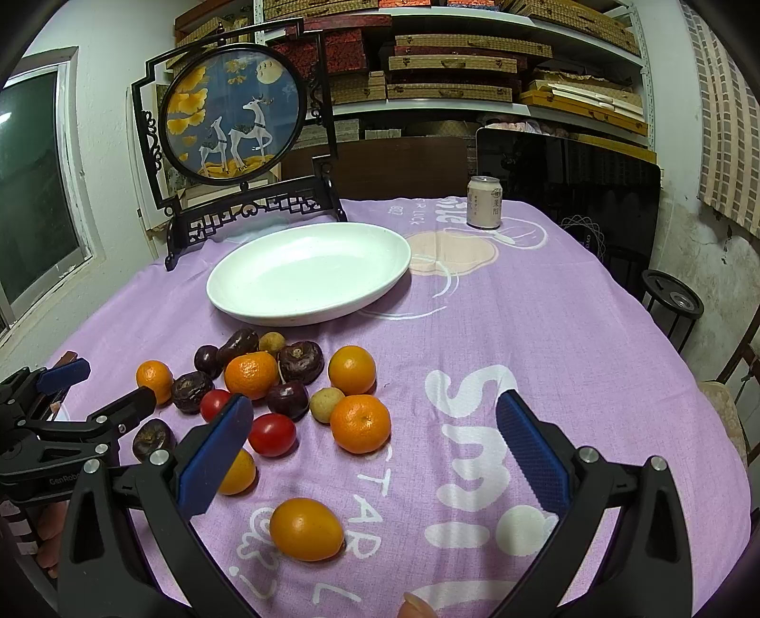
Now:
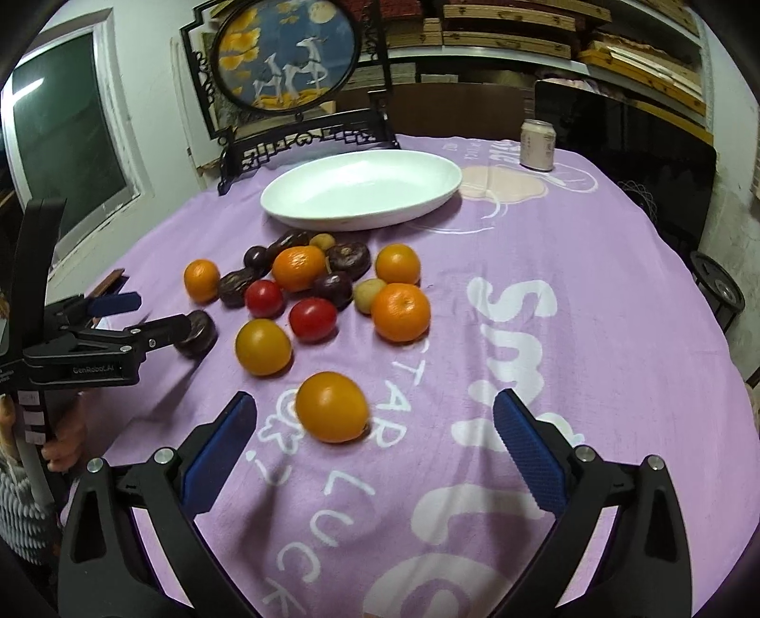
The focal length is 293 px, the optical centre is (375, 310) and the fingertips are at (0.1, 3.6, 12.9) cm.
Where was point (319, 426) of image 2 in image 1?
[298, 552]
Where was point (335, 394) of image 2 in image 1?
[307, 521]
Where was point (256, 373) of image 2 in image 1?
[223, 492]
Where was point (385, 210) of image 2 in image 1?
[334, 305]
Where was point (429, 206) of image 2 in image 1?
[379, 292]
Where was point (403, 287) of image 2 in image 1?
[360, 400]
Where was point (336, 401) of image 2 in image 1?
[309, 527]
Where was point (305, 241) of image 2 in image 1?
[254, 343]
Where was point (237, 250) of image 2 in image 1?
[188, 342]
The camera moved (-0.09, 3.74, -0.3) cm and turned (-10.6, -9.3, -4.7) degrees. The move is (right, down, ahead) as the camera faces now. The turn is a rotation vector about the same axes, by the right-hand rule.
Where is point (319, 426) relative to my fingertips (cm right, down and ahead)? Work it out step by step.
Match in image 1: (298, 552)
Lens distortion: too large to triangulate
Estimated depth ≈ 12.8 cm
Right of the camera ≈ -2.6 cm
Down from the camera ≈ 5.4 cm
From the fingertips = (right, down, depth) − fingertips = (-2.6, 5.4, 12.8) − (0.1, 3.6, 12.9) = (-2.7, 1.8, -0.1) cm
Is that point where the fingertips would close? maybe
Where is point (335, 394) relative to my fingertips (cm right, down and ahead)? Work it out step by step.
Match in image 1: (307, 521)
Lens distortion: too large to triangulate
Estimated depth ≈ 13.2 cm
Right of the camera ≈ -1.9 cm
Down from the camera ≈ 3.9 cm
From the fingertips = (right, down, depth) − fingertips = (-1.9, 3.9, 13.2) − (0.1, 3.6, 12.9) = (-2.0, 0.3, 0.3) cm
Is that point where the fingertips would close? maybe
